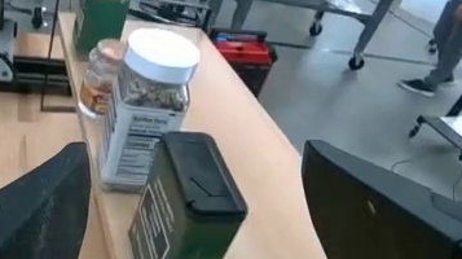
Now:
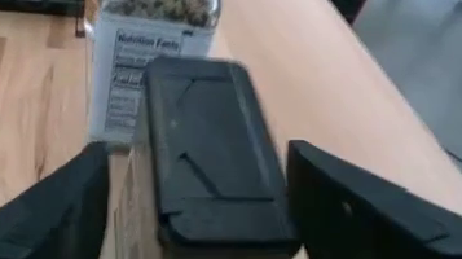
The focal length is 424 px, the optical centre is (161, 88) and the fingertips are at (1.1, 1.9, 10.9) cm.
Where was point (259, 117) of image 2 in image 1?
[221, 160]
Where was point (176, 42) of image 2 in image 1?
[165, 119]
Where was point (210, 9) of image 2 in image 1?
[184, 101]
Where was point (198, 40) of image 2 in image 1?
[177, 118]
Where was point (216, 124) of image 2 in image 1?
[202, 164]
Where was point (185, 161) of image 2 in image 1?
[192, 181]
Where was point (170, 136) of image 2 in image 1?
[183, 170]
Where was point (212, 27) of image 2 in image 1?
[185, 111]
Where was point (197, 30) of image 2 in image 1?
[177, 113]
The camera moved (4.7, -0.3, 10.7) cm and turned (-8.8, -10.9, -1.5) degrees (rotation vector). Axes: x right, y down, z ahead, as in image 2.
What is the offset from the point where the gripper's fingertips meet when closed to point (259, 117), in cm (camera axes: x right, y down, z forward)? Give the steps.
Same point in image 1: (221, 160)
Lens distortion: small
With the camera's turn undone = (221, 160) rotated by (8.8, 10.9, 1.5) degrees = (304, 98)
Disparity in x = 304 - 259 = 45 px
Pixels from centre = 304 - 161 = 143 px
Depth = (focal length · move right - pixels from centre · move ahead) / disparity = (424 · 4.7 - 143 · 10.7) / 45 = (1992.8 - 1530.1) / 45 = 462.7 / 45 = 10.3 cm
Right of the camera = (x - centre x) · depth / focal length = (259 - 161) · 10.3 / 424 = 2.4 cm
Down from the camera = (y - centre y) · depth / focal length = (117 - 88) · 10.3 / 424 = 0.7 cm
From the fingertips = (right, down, depth) - fingertips = (2.4, 0.7, 10.3) - (1.1, 1.9, 10.9) = (1.3, -1.2, -0.6) cm
Between the fingers? maybe
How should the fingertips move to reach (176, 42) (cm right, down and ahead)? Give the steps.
Same point in image 1: (165, 119)
Lens distortion: small
With the camera's turn undone = (165, 119) rotated by (8.8, 10.9, 1.5) degrees = (247, 55)
Disparity in x = 247 - 176 = 71 px
Pixels from centre = 247 - 161 = 86 px
Depth = (focal length · move right - pixels from centre · move ahead) / disparity = (424 · 4.7 - 86 · 10.7) / 71 = (1992.8 - 920.2) / 71 = 1072.6 / 71 = 15.1 cm
Right of the camera = (x - centre x) · depth / focal length = (176 - 161) · 15.1 / 424 = 0.5 cm
Down from the camera = (y - centre y) · depth / focal length = (42 - 88) · 15.1 / 424 = -1.6 cm
From the fingertips = (right, down, depth) - fingertips = (0.5, -1.6, 15.1) - (1.1, 1.9, 10.9) = (-0.6, -3.5, 4.2) cm
Between the fingers? no
